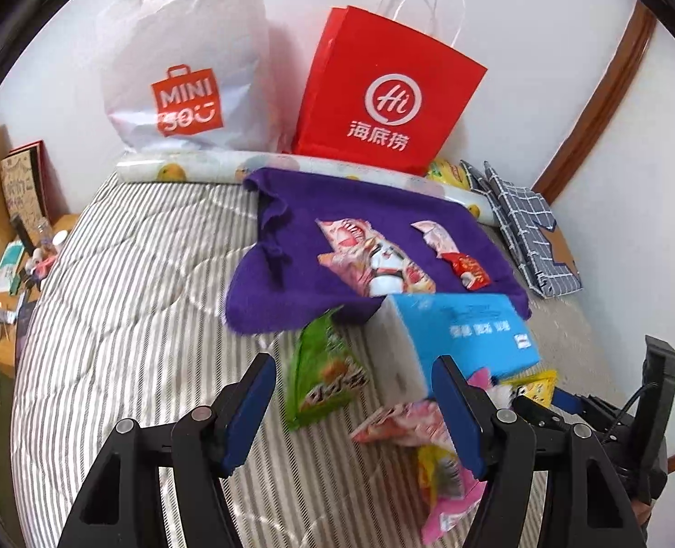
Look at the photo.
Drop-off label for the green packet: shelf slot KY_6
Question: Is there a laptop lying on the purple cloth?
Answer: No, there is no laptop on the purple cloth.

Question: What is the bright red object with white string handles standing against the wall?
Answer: A paper shopping bag

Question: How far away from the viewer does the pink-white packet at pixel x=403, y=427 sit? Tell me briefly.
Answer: It's roughly 5.8 inches from the lens.

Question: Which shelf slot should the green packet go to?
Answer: The green packet should go to shelf slot KY_6.

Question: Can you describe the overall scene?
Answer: Several snack packets and a blue and white box are spread over a striped, quilted surface, with some of the packets on a purple cloth. Two shopping bags, one white and one red, stand at the back against a pale wall, and black gripper parts show in the foreground.

